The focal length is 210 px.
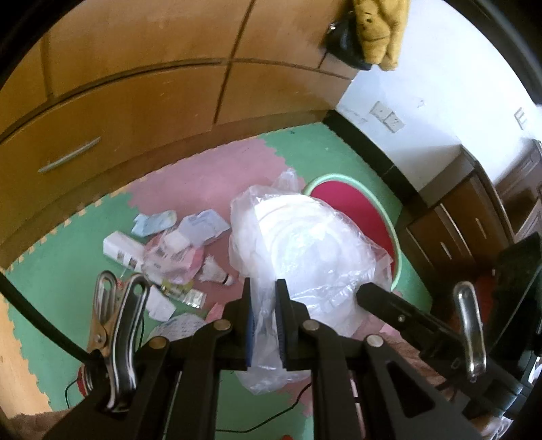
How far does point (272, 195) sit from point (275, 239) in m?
0.04

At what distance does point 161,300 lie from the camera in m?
0.39

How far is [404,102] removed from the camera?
0.71m

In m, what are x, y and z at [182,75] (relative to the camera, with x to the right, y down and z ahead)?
(-0.174, -0.334, 0.333)

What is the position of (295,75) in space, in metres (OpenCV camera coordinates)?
(0.111, -0.530, 0.560)

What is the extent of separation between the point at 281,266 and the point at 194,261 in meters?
0.30

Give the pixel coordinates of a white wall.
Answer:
[423,102]

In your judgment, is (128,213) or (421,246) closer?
(128,213)

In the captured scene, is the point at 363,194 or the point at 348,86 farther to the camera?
the point at 348,86

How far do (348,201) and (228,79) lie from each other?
1.406 feet

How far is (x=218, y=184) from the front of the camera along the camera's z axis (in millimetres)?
621

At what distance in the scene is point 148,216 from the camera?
490 millimetres

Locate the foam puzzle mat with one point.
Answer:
(61, 288)

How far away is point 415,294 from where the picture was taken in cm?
69.7

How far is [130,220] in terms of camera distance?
47.5 cm

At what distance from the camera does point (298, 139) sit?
35.24 inches

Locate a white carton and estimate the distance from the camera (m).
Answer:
(122, 250), 0.382 m

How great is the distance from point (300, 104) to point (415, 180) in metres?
0.73

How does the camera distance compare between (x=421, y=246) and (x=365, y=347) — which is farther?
(x=421, y=246)

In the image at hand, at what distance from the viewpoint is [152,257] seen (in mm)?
369
